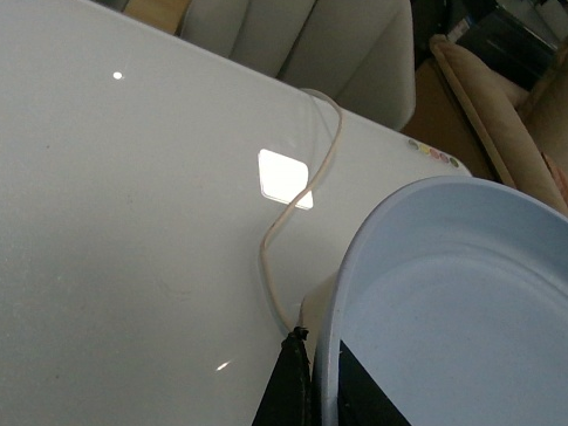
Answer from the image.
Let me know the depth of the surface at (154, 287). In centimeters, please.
I'd estimate 41 centimeters.
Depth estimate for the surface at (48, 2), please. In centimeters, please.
Roughly 56 centimeters.
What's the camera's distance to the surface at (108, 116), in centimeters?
Around 51 centimeters.
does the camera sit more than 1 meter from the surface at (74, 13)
No.
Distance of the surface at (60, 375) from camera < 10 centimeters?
No.
